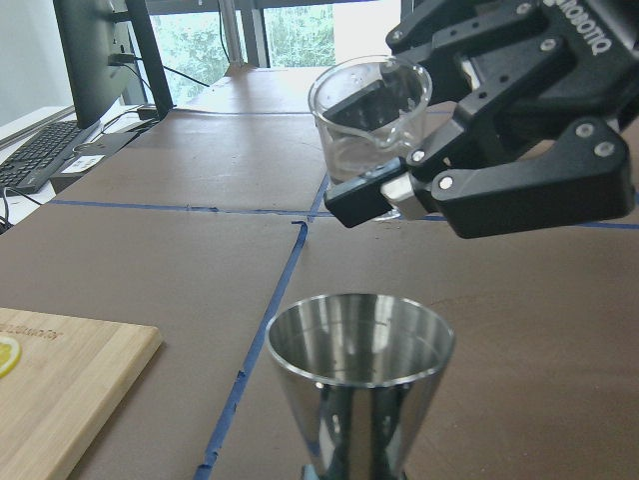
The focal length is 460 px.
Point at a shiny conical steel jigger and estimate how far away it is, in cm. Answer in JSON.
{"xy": [362, 359], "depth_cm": 21.2}
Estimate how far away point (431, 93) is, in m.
0.20
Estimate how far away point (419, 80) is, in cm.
19.4
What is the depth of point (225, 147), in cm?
81.6
